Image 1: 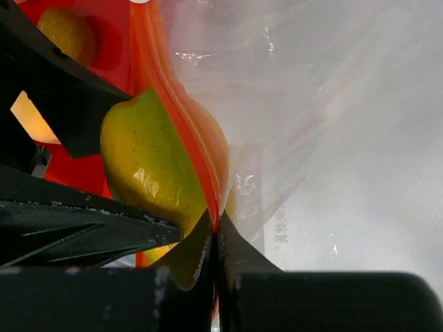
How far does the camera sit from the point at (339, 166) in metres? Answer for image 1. 0.312 metres
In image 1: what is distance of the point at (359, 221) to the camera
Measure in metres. 0.316 metres
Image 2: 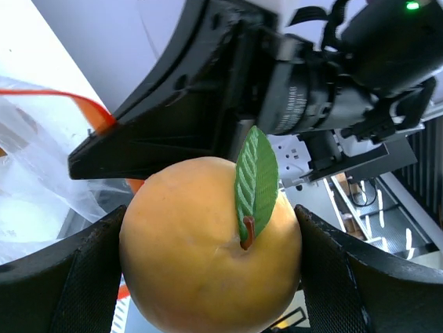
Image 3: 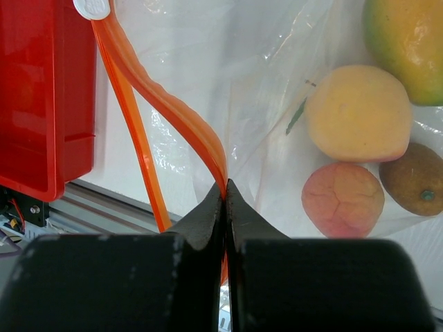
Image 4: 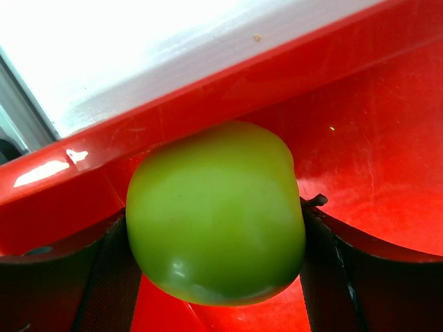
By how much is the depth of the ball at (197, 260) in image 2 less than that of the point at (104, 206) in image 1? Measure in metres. 0.036 metres
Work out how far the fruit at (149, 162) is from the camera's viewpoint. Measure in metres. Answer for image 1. 0.165 metres
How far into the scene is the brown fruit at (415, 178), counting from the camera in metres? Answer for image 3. 0.235 metres
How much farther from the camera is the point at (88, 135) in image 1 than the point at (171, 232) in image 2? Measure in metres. 0.103 metres
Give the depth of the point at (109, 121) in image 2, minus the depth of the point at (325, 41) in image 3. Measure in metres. -0.096 metres
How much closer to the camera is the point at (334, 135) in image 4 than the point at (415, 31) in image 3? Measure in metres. 0.048 metres
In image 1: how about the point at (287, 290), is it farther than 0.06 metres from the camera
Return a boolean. False
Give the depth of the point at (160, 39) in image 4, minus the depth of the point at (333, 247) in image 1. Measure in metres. -0.191 metres
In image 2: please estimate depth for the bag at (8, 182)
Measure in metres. 0.330 metres
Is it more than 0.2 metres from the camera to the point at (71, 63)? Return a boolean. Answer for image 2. True
